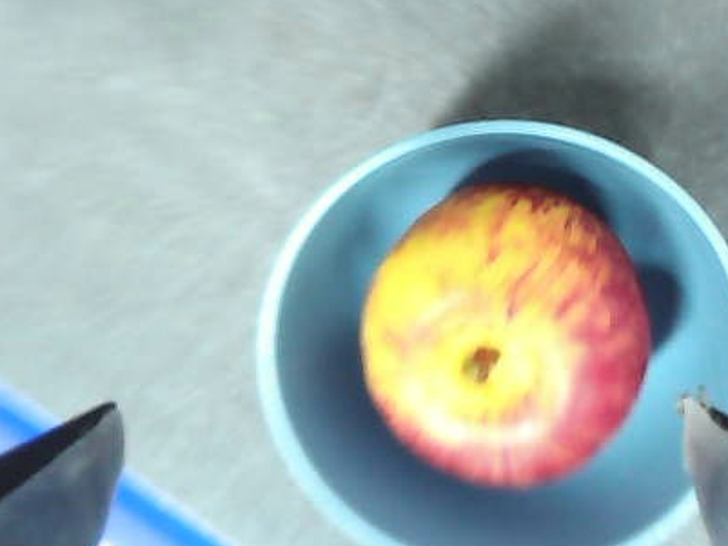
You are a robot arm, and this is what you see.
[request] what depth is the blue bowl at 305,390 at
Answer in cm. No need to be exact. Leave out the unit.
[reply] 22
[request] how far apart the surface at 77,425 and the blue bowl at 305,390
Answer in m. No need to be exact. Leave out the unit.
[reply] 0.12
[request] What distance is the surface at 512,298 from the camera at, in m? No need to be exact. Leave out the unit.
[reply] 0.19
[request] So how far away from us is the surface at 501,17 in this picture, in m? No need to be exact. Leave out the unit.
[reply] 0.23
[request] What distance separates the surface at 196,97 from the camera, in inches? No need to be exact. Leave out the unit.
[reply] 10
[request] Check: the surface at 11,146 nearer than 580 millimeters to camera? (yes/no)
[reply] yes
